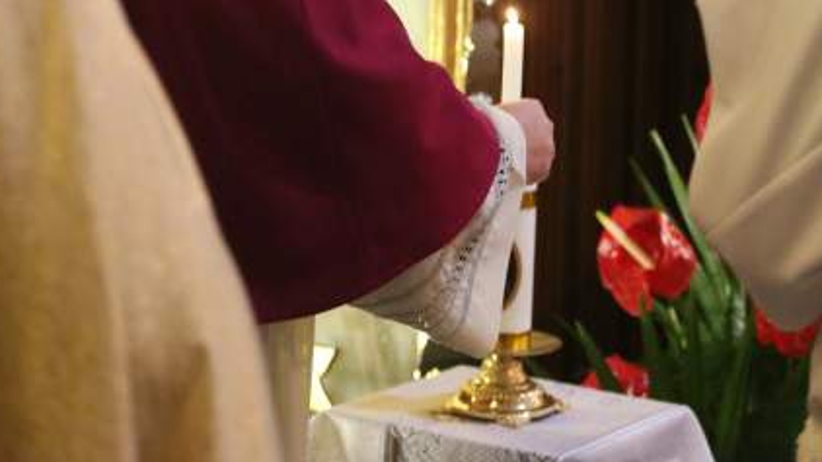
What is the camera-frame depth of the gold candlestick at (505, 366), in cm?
251.0
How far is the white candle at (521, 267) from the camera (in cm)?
248.4
